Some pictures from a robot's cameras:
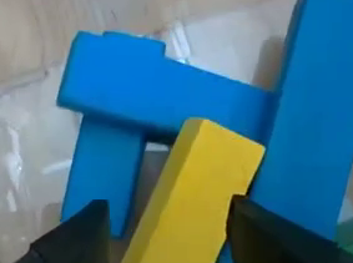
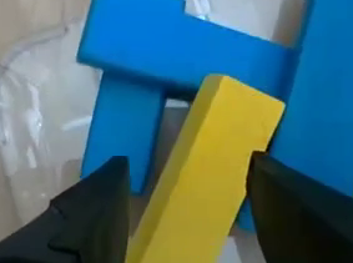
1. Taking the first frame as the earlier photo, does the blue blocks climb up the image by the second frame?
yes
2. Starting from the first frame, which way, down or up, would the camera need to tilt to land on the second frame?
down
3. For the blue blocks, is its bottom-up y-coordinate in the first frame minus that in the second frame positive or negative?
negative
